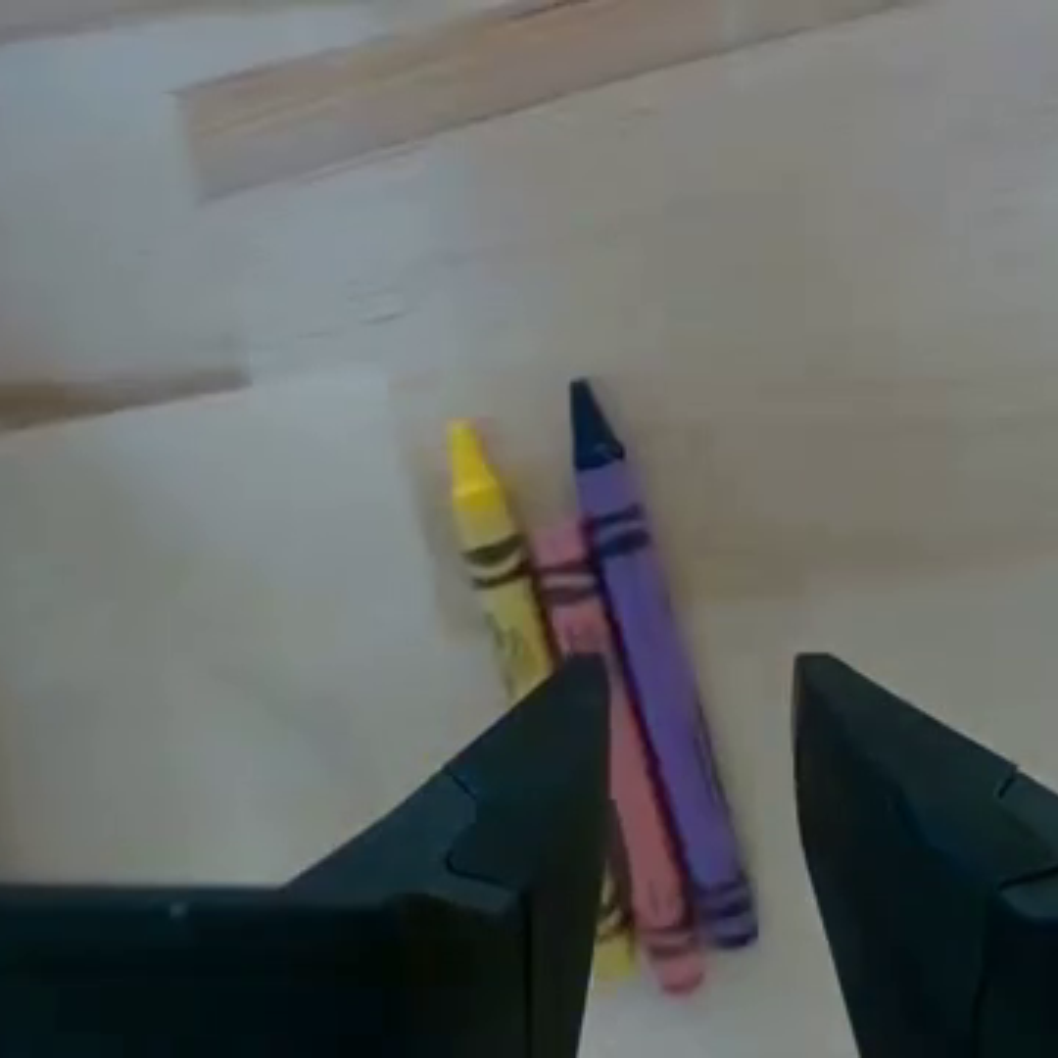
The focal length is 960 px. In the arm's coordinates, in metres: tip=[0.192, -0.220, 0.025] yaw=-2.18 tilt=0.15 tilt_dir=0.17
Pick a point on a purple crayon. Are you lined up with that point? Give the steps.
Purple crayon: at (659, 665)
Spot straight below the gripper: (718, 597)
Gap right in the image: about -0.009 m
Gap up in the image: about -0.010 m
Image right, in the arm's axes = (cos(yaw), sin(yaw)) = (cos(-2.18), sin(-2.18)) = (-0.572, -0.820)
Image up, in the arm's axes = (-sin(yaw), cos(yaw)) = (0.820, -0.572)
Move = gap right * image right + gap up * image up = -0.009 * (-0.572, -0.820) + (-0.010) * (0.820, -0.572) = (-0.003, 0.013) m
New position = tip + move = (0.192, -0.220) + (-0.003, 0.013) = (0.189, -0.207) m
Distance to move = sqrt((-0.003)^2 + 0.013^2) = 0.013 m
Lined up (within 0.02 m)? 0.013 < 0.02, so yes
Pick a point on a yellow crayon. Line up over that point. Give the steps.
Yellow crayon: at (483, 512)
Spot straight below the gripper: (718, 597)
Gap right in the image: about -0.036 m
Gap up in the image: about 0.014 m
Image right, in the arm's axes = (cos(yaw), sin(yaw)) = (cos(-2.18), sin(-2.18)) = (-0.572, -0.820)
Image up, in the arm's axes = (-sin(yaw), cos(yaw)) = (0.820, -0.572)
Move = gap right * image right + gap up * image up = -0.036 * (-0.572, -0.820) + 0.014 * (0.820, -0.572) = (0.032, 0.022) m
New position = tip + move = (0.192, -0.220) + (0.032, 0.022) = (0.224, -0.198) m
Distance to move = sqrt(0.032^2 + 0.022^2) = 0.039 m
Lined up already (within 0.02 m)? 0.039 >= 0.02, so no
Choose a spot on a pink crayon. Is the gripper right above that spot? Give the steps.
Pink crayon: at (568, 583)
Spot straight below the gripper: (718, 597)
Gap right in the image: about -0.024 m
Gap up in the image: about 0.003 m
Image right, in the arm's axes = (cos(yaw), sin(yaw)) = (cos(-2.18), sin(-2.18)) = (-0.572, -0.820)
Image up, in the arm's axes = (-sin(yaw), cos(yaw)) = (0.820, -0.572)
Move = gap right * image right + gap up * image up = -0.024 * (-0.572, -0.820) + 0.003 * (0.820, -0.572) = (0.016, 0.018) m
New position = tip + move = (0.192, -0.220) + (0.016, 0.018) = (0.208, -0.202) m
Distance to move = sqrt(0.016^2 + 0.018^2) = 0.024 m
Lined up (within 0.02 m)? 0.024 >= 0.02, so no
